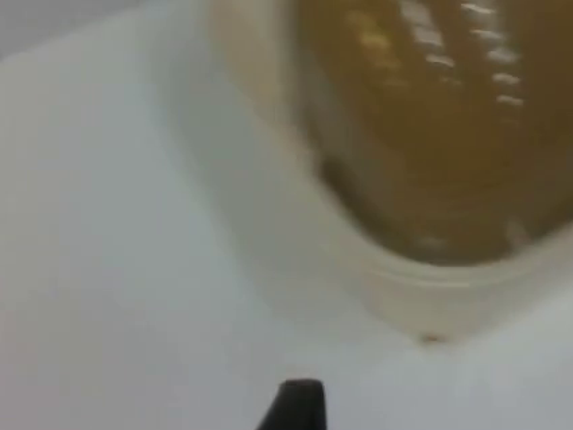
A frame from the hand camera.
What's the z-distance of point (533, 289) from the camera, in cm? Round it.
42 centimeters

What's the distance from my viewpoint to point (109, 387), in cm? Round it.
48 centimeters

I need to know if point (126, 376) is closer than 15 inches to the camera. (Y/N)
N

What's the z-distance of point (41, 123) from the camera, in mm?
588 millimeters

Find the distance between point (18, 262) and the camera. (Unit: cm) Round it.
53 centimeters

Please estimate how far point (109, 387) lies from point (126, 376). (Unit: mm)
10 millimeters

